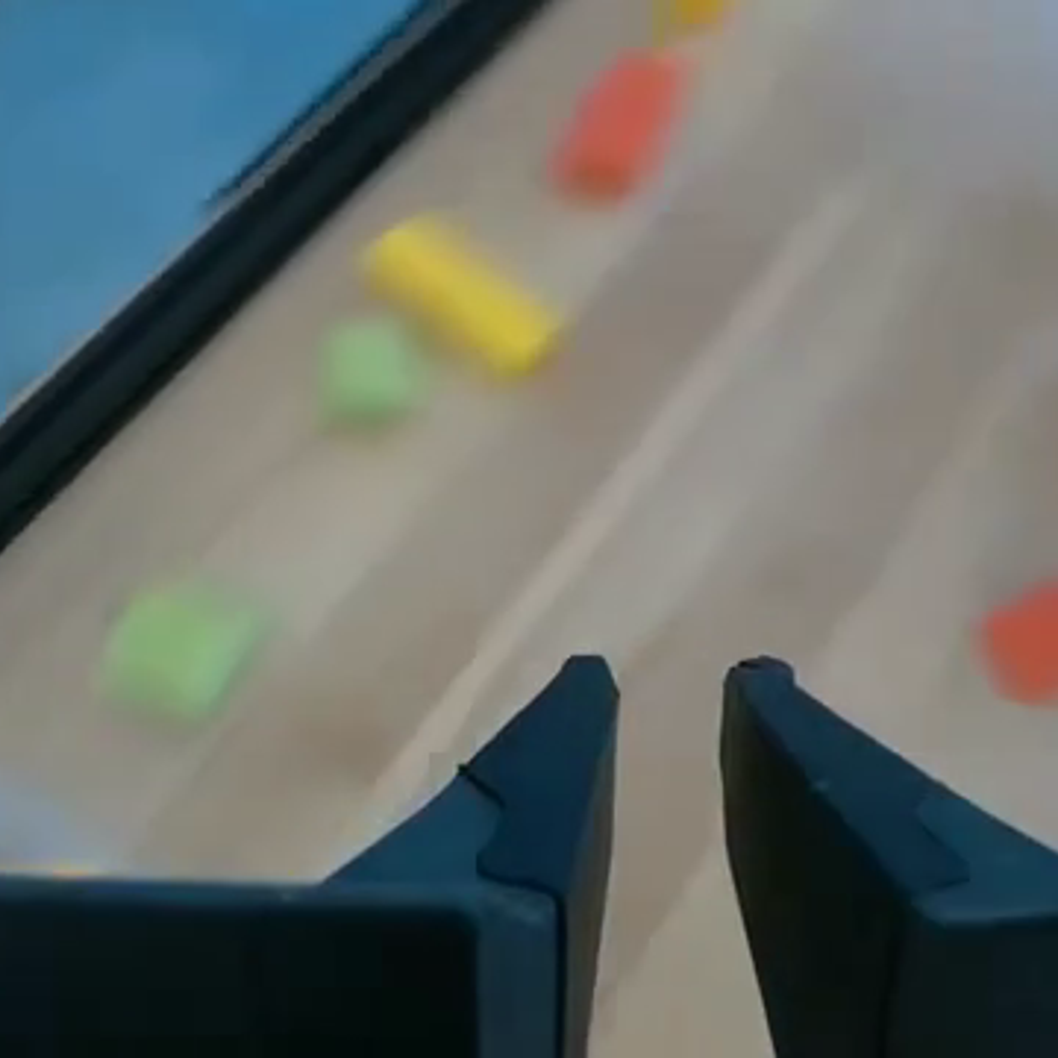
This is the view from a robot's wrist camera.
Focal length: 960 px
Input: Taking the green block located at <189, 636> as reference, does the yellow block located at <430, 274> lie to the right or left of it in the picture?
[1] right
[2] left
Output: 1
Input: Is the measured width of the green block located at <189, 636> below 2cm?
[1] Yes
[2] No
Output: 2
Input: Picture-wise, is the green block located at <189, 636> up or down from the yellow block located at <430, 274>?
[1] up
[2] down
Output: 2
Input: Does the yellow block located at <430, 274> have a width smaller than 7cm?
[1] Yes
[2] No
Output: 1
